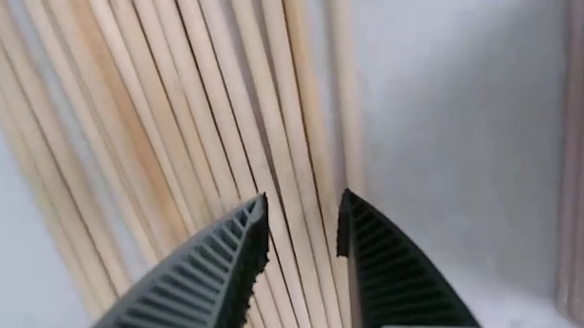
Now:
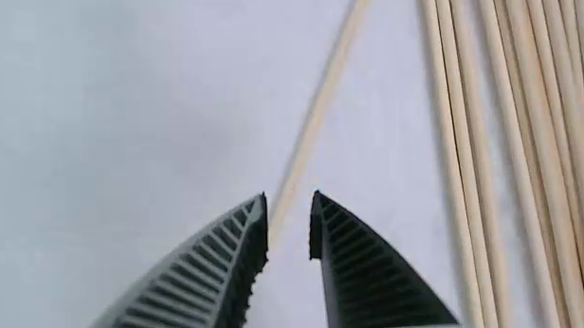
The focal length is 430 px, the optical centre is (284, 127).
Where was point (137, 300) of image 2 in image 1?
on the gripper
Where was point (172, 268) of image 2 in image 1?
on the gripper
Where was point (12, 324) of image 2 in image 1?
out of view
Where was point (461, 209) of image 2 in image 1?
hidden
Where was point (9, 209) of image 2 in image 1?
out of view
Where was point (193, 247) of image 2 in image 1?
on the gripper
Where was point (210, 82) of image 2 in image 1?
out of view
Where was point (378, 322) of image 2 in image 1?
on the gripper
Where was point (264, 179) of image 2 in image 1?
out of view
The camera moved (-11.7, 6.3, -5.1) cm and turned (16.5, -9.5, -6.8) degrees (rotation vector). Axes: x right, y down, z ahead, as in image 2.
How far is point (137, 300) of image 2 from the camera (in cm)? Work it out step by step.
In image 1: it moves with the camera, so can't triangulate
Depth ~ 9.2 cm
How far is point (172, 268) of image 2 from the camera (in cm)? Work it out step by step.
In image 1: it moves with the camera, so can't triangulate
Depth ~ 10.0 cm
